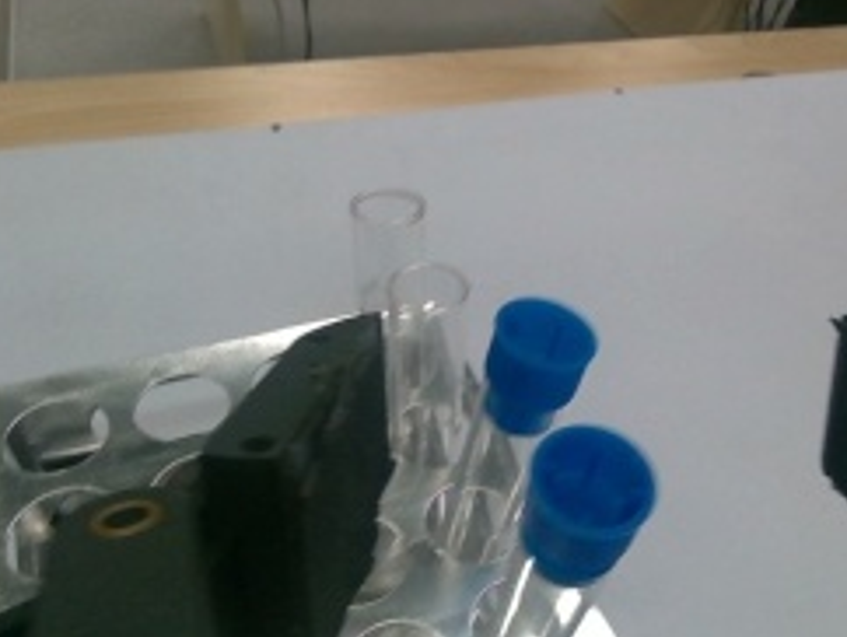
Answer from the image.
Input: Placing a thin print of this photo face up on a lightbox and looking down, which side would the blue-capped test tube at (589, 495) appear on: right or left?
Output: Right
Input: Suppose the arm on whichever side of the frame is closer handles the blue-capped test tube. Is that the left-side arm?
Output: No
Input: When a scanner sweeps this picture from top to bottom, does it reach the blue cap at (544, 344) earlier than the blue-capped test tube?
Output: Yes
